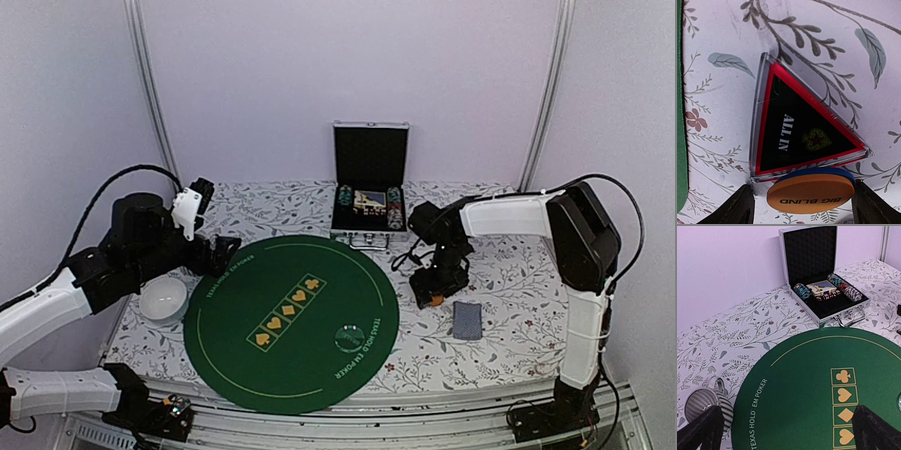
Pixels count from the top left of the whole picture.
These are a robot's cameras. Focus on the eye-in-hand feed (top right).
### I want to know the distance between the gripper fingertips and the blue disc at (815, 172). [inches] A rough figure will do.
1

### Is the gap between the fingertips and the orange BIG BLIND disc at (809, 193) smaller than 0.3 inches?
No.

